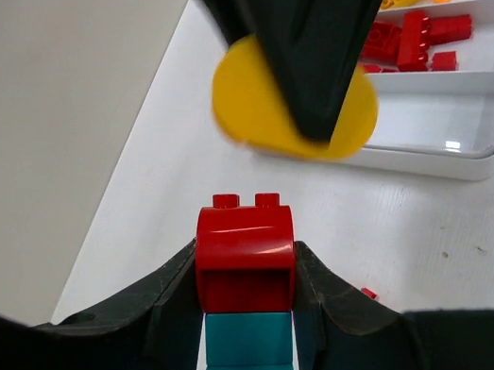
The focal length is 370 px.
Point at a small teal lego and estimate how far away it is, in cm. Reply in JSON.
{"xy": [241, 339], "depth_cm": 12.8}
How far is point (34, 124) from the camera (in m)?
0.471
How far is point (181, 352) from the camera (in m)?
0.103
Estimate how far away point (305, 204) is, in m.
0.402
